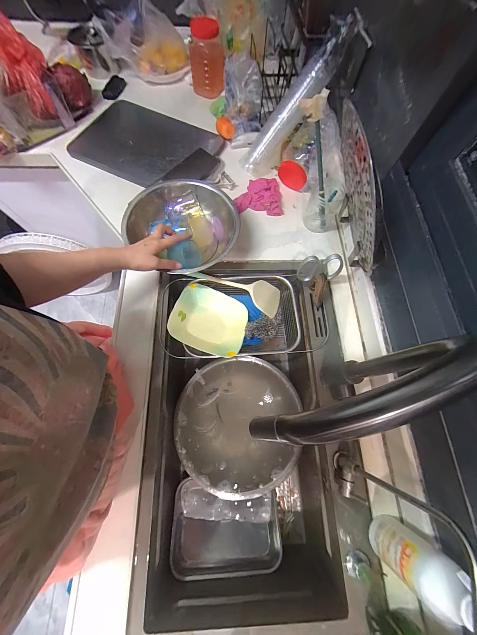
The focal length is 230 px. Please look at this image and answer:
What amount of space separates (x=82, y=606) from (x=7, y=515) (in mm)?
485

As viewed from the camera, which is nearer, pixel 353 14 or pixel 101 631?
pixel 101 631

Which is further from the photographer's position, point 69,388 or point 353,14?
point 353,14

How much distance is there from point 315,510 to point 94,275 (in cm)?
81.6

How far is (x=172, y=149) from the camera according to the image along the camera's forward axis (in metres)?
0.733

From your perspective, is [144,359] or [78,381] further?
[144,359]

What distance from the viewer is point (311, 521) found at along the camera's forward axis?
63.8 cm

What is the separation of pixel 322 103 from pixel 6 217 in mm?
1339

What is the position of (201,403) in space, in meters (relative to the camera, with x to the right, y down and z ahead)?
(-0.102, 0.235, 0.637)

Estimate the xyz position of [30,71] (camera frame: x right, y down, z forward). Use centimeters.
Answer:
(-61.0, -72.1, 68.3)

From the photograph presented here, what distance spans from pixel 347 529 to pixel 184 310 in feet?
1.880

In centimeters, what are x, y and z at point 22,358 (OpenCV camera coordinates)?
(-18.6, 3.5, 20.0)

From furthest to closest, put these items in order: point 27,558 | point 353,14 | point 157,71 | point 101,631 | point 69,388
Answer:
point 157,71, point 353,14, point 101,631, point 69,388, point 27,558

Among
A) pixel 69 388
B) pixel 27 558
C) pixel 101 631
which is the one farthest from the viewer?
pixel 101 631

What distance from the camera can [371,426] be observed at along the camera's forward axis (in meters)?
0.162

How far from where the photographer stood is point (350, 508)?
46.6 centimetres

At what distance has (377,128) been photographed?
0.656 m

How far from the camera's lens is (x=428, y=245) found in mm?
474

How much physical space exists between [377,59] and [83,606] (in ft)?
4.524

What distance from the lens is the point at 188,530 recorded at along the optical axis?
692 millimetres

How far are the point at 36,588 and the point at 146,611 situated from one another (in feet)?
1.312

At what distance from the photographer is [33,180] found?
0.928 metres

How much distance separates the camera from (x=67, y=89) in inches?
30.38
